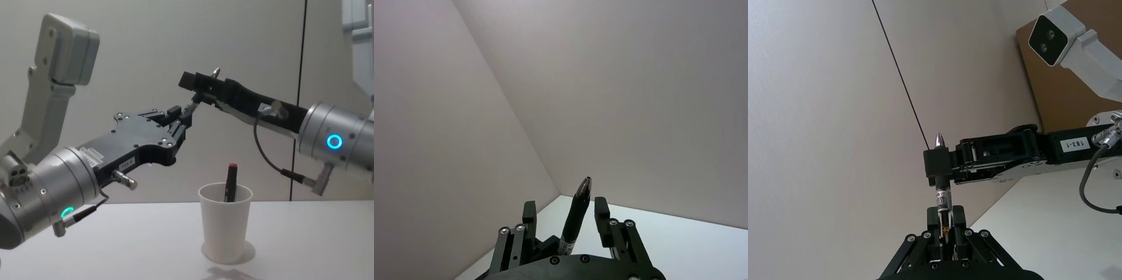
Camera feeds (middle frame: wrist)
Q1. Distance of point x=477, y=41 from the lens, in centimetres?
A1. 86.6 centimetres.

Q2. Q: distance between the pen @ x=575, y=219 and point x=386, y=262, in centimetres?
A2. 83.7 centimetres.

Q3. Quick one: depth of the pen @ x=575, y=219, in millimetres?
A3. 169 millimetres.

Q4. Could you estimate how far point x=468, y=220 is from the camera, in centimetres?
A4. 84.1 centimetres.

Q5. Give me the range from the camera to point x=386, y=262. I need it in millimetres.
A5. 711 millimetres.

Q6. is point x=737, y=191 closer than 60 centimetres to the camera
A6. Yep.

